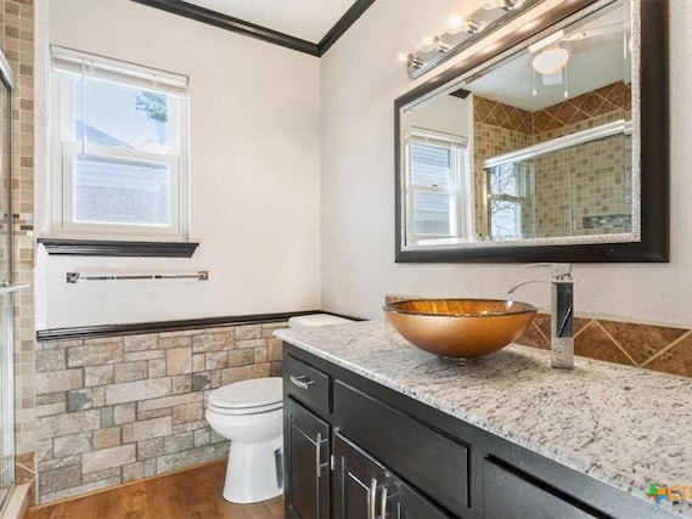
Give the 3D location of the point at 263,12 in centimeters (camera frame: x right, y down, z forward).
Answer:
(-48, -143, 232)

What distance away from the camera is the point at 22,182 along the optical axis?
191 cm

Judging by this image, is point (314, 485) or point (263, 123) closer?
point (314, 485)

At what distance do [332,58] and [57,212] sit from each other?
178cm

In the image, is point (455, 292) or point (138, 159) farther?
point (138, 159)

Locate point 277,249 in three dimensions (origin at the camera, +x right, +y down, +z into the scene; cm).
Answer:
(-43, -6, 255)

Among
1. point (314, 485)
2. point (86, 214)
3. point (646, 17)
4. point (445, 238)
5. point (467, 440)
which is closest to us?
point (467, 440)

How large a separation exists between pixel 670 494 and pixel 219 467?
7.42ft

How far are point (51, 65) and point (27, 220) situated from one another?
2.55 feet

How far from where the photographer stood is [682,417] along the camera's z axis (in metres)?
0.68

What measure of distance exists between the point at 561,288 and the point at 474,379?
34 cm

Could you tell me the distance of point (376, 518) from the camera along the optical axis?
1.01 m

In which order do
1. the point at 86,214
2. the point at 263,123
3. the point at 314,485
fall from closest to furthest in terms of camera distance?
the point at 314,485, the point at 86,214, the point at 263,123

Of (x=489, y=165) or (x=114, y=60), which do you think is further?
(x=114, y=60)

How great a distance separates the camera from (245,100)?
2.45 m

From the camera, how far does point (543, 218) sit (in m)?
1.25

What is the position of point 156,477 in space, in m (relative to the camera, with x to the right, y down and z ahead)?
(-1.00, 1.15, 2.14)

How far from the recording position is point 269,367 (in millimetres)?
2456

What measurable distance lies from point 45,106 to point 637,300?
2558 mm

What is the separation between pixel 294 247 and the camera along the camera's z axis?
2602 mm

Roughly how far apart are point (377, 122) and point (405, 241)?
69cm

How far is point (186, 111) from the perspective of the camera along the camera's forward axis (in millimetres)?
2302

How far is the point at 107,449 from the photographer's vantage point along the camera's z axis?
205cm
